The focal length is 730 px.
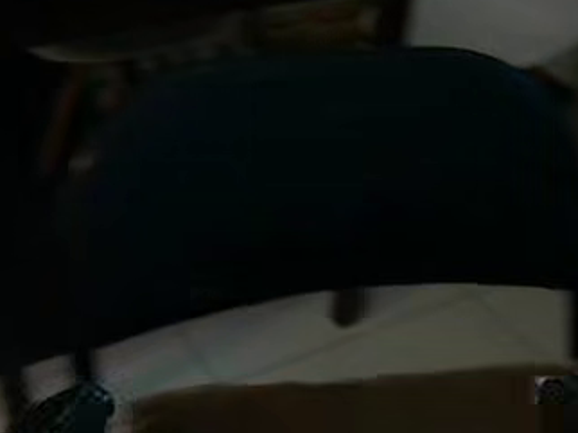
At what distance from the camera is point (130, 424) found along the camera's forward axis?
1.468 feet

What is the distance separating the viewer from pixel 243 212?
537mm

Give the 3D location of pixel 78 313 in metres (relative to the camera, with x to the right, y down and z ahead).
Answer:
(-0.145, 0.067, 0.500)

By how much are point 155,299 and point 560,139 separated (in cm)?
33.7

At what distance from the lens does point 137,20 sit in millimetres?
859

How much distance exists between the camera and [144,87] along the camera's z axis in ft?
1.697

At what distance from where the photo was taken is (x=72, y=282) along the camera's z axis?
19.55 inches

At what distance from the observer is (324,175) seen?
55.1 centimetres

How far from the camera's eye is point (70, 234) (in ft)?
1.629

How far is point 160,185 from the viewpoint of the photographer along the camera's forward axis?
1.688 feet

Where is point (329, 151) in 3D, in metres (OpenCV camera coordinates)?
(0.029, -0.046, 0.550)

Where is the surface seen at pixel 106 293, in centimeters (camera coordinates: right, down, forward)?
(-12.6, 5.4, 50.7)

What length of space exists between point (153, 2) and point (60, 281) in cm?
45.8

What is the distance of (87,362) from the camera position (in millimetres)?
518
